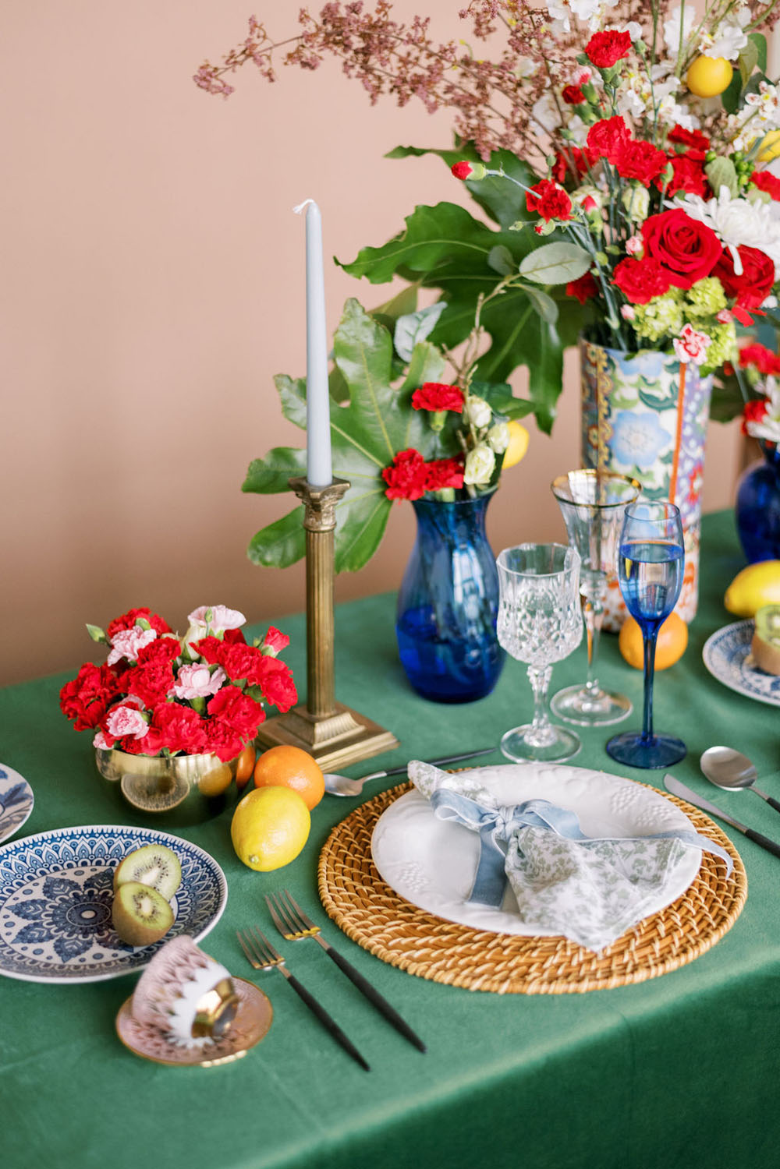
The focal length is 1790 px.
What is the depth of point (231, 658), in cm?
147.3
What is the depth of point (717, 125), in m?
1.754
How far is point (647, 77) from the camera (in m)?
1.664
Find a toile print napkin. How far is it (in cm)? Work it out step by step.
Pixel: (558, 860)
Endpoints: (408, 774), (728, 872)
Apparent span = sqrt((728 - 408)**2 + (872 - 774)**2) = 335 px
True span ~ 26.1 cm
Depth = focal length * true span / apparent span = 1790 * 26.1 / 335 = 139.5 cm
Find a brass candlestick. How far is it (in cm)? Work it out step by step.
Pixel: (320, 703)
Endpoints: (316, 488), (327, 768)
Apparent span = sqrt((327 - 316)**2 + (768 - 488)**2) = 280 px
True span ~ 25.3 cm
Depth = focal length * true span / apparent span = 1790 * 25.3 / 280 = 161.7 cm
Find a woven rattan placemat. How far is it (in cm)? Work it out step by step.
Pixel: (512, 951)
Endpoints: (327, 909), (723, 934)
Apparent span = sqrt((723 - 327)**2 + (934 - 909)**2) = 397 px
True span ~ 29.9 cm
Depth = focal length * true span / apparent span = 1790 * 29.9 / 397 = 134.8 cm
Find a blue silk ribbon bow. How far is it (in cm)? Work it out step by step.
Pixel: (531, 818)
Endpoints: (435, 814), (728, 853)
Apparent span = sqrt((728 - 435)**2 + (853 - 814)**2) = 296 px
True span ~ 23.6 cm
Depth = focal length * true span / apparent span = 1790 * 23.6 / 296 = 142.7 cm
